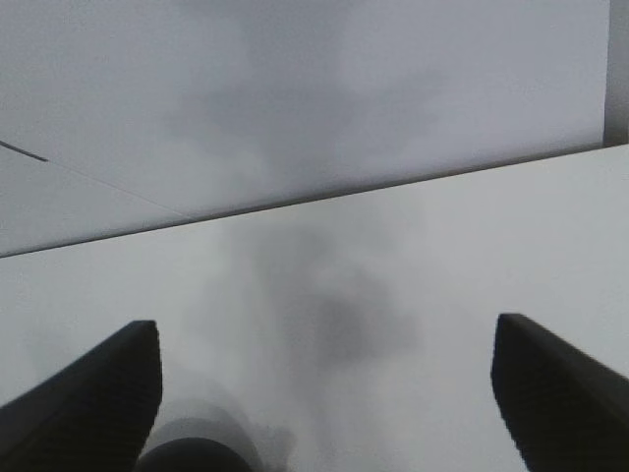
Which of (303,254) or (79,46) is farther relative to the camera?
(303,254)

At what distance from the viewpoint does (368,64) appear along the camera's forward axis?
332 mm

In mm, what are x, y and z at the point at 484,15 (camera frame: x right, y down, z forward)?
(104, -125, 304)

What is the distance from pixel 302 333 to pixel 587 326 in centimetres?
20.5

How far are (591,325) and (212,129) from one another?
30.6 cm

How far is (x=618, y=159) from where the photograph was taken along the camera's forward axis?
1.268 ft

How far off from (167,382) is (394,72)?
294 mm

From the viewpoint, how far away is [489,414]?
0.091 metres

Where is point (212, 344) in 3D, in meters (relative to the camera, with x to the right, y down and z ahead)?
(-0.085, 0.104, 0.409)

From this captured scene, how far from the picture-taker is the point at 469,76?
0.349m

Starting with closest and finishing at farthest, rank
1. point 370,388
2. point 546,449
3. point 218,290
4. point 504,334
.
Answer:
point 546,449, point 504,334, point 370,388, point 218,290

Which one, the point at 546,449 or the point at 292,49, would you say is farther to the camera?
the point at 292,49

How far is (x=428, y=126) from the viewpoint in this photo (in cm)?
39.4

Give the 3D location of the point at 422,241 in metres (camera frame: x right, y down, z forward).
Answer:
(0.088, 0.018, 0.403)

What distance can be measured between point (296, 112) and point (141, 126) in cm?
11.7

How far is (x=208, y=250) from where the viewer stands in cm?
44.9

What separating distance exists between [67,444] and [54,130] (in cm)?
35.1

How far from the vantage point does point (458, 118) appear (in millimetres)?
388

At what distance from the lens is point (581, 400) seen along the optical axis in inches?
3.09

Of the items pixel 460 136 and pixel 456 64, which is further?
pixel 460 136

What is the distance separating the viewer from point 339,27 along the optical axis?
0.992 ft

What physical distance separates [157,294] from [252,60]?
0.760ft

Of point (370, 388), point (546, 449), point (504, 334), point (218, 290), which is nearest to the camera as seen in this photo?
point (546, 449)
